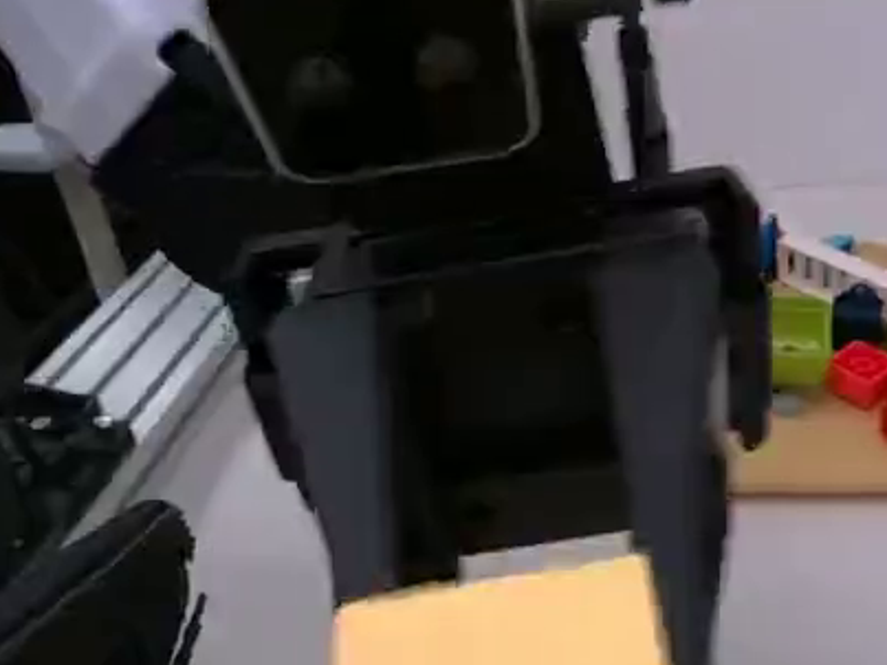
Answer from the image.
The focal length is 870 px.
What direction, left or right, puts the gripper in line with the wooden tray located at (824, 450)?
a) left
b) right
b)
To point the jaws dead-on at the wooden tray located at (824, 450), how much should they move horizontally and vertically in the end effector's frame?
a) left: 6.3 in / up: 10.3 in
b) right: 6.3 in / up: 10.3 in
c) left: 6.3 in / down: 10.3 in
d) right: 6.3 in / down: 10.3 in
d)
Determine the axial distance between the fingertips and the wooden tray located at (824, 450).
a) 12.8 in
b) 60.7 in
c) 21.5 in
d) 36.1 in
a)
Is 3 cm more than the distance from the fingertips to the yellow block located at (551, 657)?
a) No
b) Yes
b)
